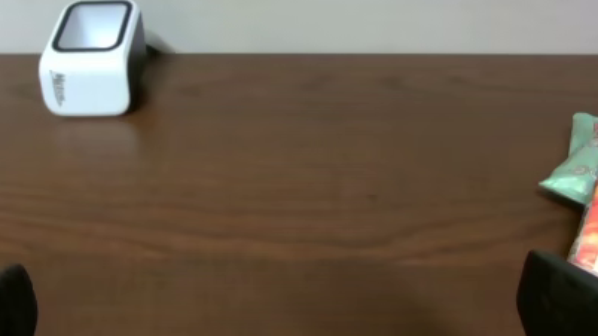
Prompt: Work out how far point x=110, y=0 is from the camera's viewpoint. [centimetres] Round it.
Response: About 50 cm from the camera.

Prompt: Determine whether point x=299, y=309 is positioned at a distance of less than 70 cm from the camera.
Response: yes

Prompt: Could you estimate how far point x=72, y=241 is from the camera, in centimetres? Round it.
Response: 34 cm.

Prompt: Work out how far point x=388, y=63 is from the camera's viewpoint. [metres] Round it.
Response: The depth is 0.58 m.

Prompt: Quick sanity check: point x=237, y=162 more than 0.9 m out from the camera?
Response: no

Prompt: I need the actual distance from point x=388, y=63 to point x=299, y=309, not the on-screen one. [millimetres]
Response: About 374 mm, straight-line.

